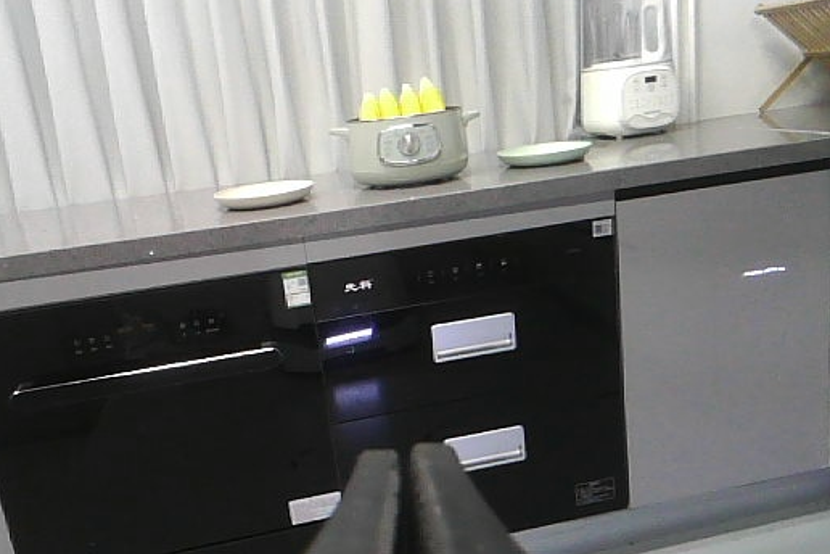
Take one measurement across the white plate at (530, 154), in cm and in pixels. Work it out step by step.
Real size ~ 17.8 cm
Edge pixels: (499, 156), (587, 151)
Size in pixels = sqrt((587 - 499)**2 + (156 - 151)**2) = 88 px
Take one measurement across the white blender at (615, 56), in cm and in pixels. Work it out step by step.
Real size ~ 21.9 cm
Edge pixels: (583, 56), (671, 56)
Size in pixels = 671 - 583 = 88 px
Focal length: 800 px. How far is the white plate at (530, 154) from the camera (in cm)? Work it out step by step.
Depth = focal length * real size / size in pixels = 800 * 17.8 / 88 = 161.8 cm
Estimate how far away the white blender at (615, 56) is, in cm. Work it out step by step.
Depth = focal length * real size / size in pixels = 800 * 21.9 / 88 = 199.1 cm
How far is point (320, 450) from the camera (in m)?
1.504
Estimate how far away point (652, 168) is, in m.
1.488
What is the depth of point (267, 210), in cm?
153.9
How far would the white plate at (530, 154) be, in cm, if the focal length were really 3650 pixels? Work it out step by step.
Depth = focal length * real size / size in pixels = 3650 * 17.8 / 88 = 738.3 cm
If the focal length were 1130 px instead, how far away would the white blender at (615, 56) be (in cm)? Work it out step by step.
Depth = focal length * real size / size in pixels = 1130 * 21.9 / 88 = 281.2 cm
